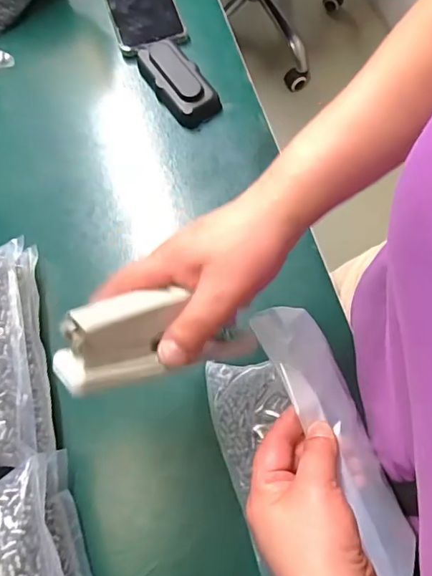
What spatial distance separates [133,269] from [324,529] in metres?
0.175

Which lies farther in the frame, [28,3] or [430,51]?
[28,3]

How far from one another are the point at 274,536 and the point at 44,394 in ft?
0.778

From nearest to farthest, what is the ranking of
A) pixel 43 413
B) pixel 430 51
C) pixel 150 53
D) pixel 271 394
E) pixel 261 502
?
1. pixel 430 51
2. pixel 261 502
3. pixel 271 394
4. pixel 43 413
5. pixel 150 53

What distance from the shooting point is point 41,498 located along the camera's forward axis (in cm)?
36.6

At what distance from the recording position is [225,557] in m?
0.470

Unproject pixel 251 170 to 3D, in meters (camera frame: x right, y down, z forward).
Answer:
(0.037, -0.122, 0.510)

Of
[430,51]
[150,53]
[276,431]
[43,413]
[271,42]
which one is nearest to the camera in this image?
[430,51]

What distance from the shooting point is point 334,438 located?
31.1cm

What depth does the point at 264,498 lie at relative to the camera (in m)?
0.289

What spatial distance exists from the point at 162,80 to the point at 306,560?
1.500ft

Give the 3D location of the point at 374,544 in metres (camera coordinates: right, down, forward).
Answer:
(0.093, 0.149, 0.291)

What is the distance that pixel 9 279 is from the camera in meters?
0.426

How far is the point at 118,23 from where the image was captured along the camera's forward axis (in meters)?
0.560

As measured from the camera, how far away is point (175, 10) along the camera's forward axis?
0.575m

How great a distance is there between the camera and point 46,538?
14.15 inches

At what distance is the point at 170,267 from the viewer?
0.958 ft

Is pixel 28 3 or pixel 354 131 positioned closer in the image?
pixel 354 131

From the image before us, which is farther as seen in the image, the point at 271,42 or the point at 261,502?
the point at 271,42

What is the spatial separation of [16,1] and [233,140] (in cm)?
30.1

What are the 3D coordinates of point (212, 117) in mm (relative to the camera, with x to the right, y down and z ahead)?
(-3, -184, 528)

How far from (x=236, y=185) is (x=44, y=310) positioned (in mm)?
221

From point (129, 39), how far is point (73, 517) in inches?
19.11
